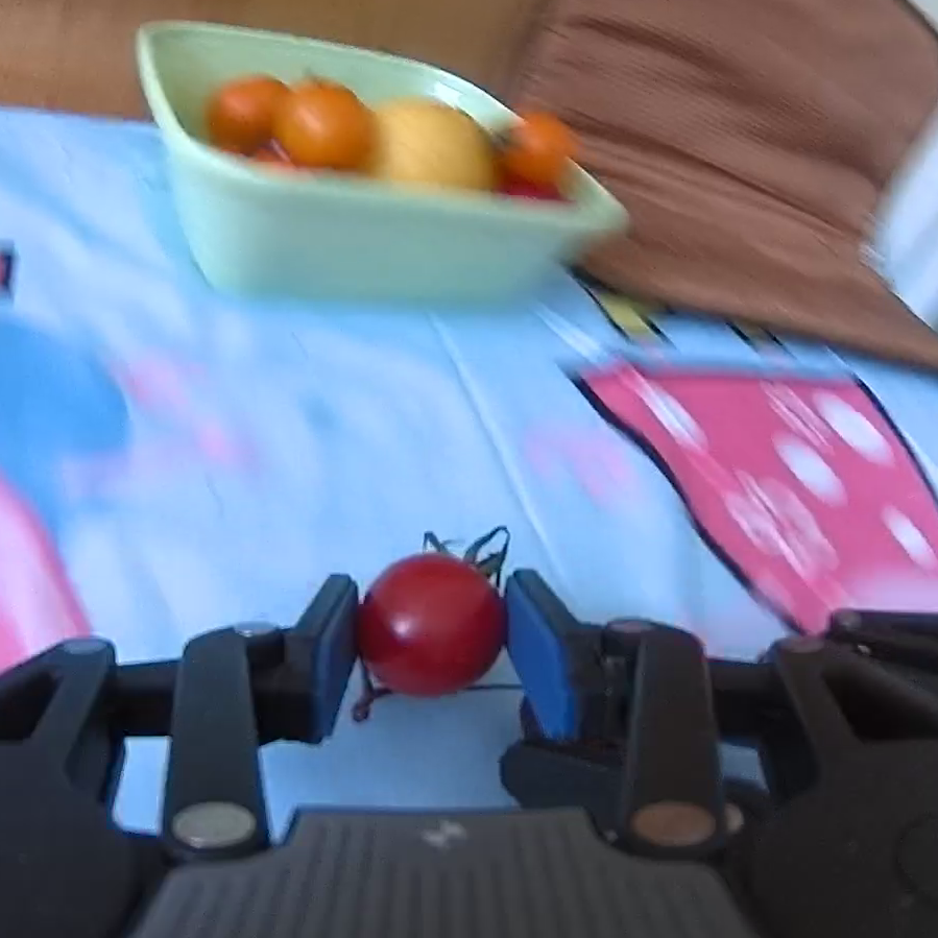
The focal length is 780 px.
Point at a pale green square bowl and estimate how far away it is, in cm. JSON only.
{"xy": [269, 233], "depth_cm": 23.0}
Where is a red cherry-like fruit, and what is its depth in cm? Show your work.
Location: (432, 619)
Endpoints: (377, 679), (482, 574)
Size in the image = √((482 − 377)² + (679 − 574)²) = 148 px
Real size ≈ 2.9 cm
Distance = focal length × real size / size in the image = 780 × 2.9 / 148 = 15.3 cm
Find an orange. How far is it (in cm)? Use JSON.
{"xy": [321, 125], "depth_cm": 23.6}
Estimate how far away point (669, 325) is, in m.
0.351
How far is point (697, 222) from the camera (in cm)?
46.0
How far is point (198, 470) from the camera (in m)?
0.193
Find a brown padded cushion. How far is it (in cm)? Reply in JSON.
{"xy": [739, 77], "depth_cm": 44.7}
